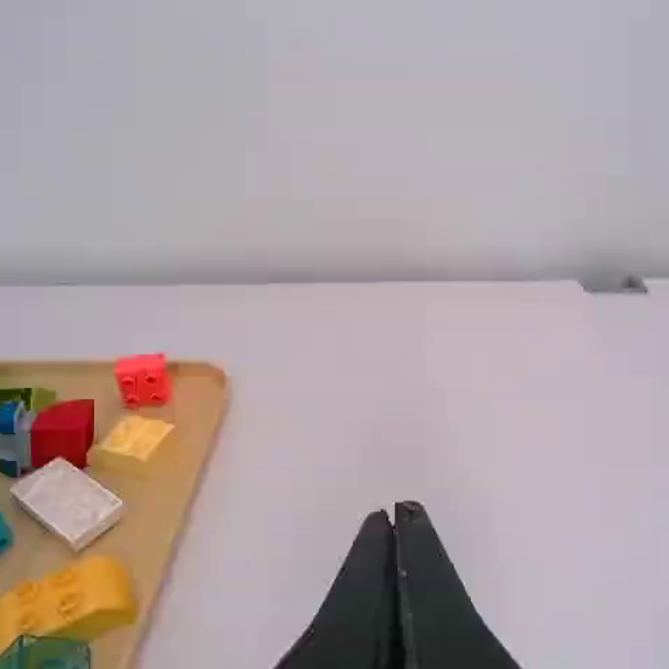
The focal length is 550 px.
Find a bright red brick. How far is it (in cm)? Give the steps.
Pixel: (142, 380)
Edge pixels: (141, 354), (145, 404)
Size in the image = √((145 - 141)² + (404 - 354)²) = 50 px
Actual size ≈ 3.6 cm
Depth = focal length · actual size / size in the image = 550 · 3.6 / 50 = 39.6 cm
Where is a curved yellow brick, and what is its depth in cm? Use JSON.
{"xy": [97, 593], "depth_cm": 25.5}
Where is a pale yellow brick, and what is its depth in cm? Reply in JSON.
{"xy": [134, 442], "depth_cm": 33.8}
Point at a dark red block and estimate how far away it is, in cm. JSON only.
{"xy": [63, 430], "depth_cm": 32.8}
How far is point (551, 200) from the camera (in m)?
0.558
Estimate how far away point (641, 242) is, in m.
0.586
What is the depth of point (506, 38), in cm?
48.0
